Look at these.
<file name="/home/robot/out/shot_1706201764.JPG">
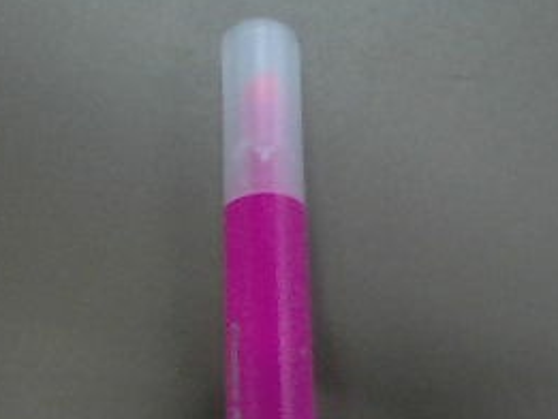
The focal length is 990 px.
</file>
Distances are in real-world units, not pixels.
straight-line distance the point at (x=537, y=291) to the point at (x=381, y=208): 0.034 metres
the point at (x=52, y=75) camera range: 0.203 metres
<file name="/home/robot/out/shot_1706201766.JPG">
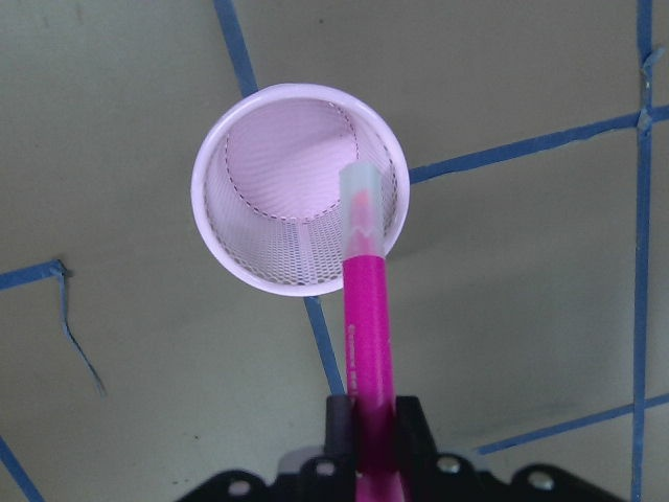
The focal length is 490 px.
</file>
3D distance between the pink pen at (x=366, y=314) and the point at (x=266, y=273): 0.075 metres
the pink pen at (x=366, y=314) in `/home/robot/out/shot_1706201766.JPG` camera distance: 0.160 metres
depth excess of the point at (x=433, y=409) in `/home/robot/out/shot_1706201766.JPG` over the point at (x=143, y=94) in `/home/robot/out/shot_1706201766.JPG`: 0.111 metres
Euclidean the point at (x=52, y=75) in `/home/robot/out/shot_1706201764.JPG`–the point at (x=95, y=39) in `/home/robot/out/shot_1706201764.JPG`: 0.012 metres
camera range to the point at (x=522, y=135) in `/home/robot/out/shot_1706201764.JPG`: 0.200 metres
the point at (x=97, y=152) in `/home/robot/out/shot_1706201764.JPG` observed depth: 0.198 metres
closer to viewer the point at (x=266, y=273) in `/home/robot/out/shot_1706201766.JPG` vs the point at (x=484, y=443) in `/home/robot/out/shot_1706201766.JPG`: The point at (x=266, y=273) in `/home/robot/out/shot_1706201766.JPG`
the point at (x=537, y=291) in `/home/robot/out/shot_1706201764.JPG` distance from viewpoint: 0.190 metres
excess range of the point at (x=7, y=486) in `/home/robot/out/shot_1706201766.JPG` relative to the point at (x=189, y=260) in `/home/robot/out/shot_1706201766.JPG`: 0.046 metres
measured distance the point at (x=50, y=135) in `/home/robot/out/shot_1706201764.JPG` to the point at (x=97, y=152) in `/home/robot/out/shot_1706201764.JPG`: 0.010 metres
